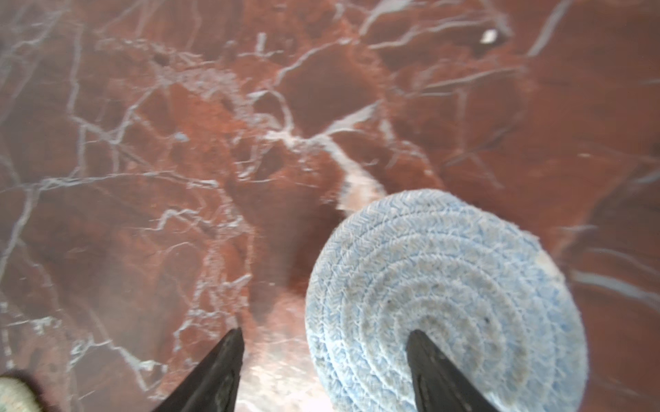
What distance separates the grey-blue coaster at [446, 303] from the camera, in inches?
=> 3.7
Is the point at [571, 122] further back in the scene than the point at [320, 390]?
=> No.
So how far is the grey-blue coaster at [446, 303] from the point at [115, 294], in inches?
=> 7.4
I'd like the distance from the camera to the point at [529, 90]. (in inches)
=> 3.6
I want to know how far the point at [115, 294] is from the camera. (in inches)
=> 5.7
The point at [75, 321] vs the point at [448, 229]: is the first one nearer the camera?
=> No.
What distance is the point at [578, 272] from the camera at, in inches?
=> 3.5
